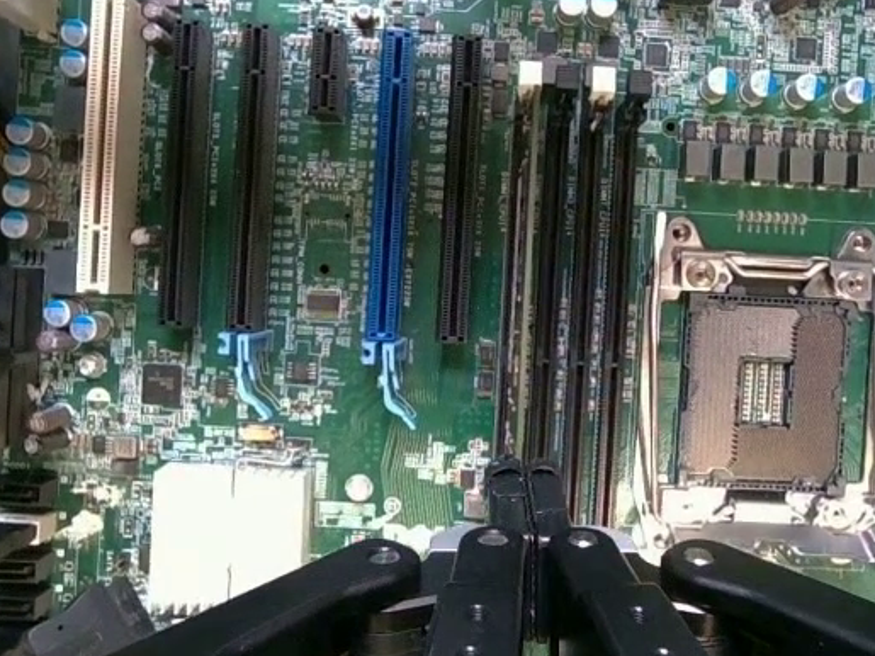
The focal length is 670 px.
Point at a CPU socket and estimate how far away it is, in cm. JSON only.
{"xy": [768, 376], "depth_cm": 20.2}
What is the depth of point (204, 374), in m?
0.202
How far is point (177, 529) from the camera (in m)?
0.192
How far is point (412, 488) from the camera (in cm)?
20.3
